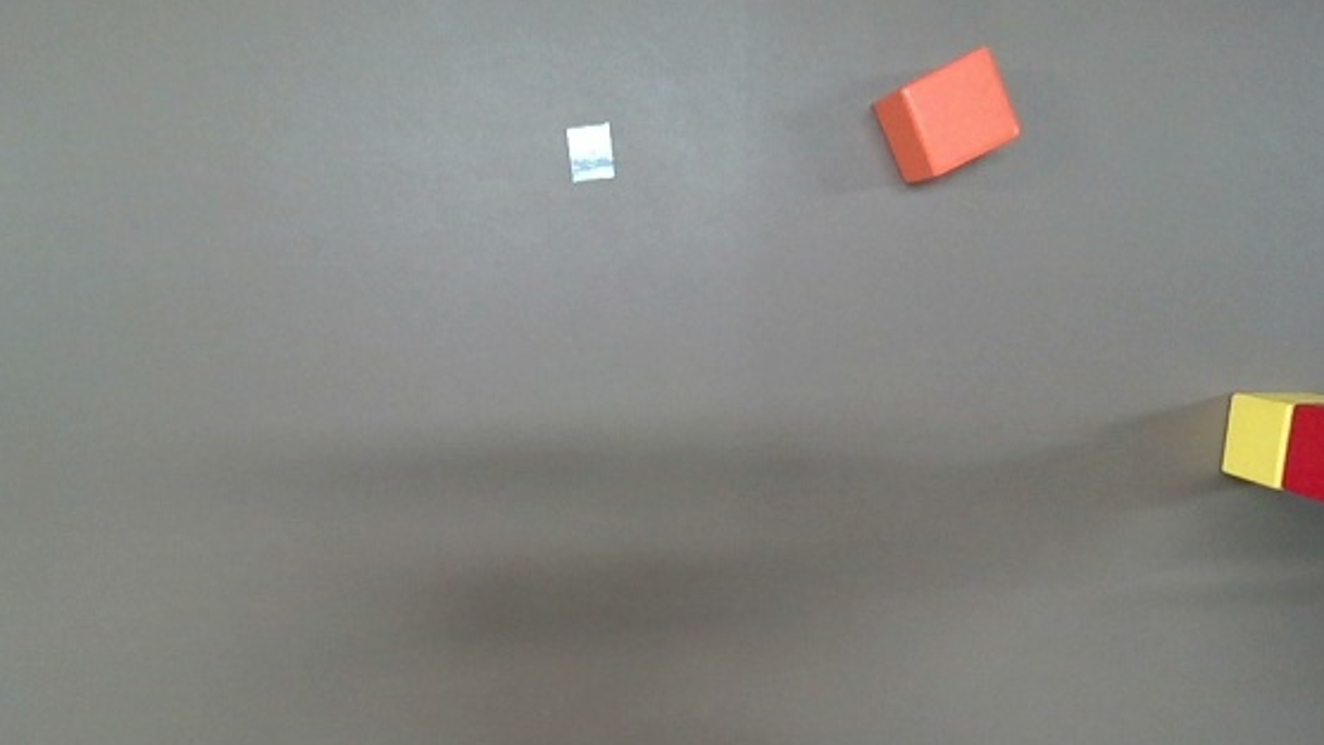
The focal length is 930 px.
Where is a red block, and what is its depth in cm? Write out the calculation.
Location: (1318, 465)
Edge pixels: (1318, 405), (1318, 498)
Size in the image = 498 - 405 = 93 px
Real size ≈ 5.0 cm
Depth = focal length · real size / size in the image = 930 · 5.0 / 93 = 50.0 cm
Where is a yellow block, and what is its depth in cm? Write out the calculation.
Location: (1260, 420)
Edge pixels: (1275, 489), (1291, 392)
Size in the image = √((1291 - 1275)² + (489 - 392)²) = 98 px
Real size ≈ 5.7 cm
Depth = focal length · real size / size in the image = 930 · 5.7 / 98 = 54.1 cm
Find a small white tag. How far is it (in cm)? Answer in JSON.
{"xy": [594, 163], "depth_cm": 52.1}
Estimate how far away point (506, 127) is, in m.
0.516
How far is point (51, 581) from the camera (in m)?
0.567
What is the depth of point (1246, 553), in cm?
57.5
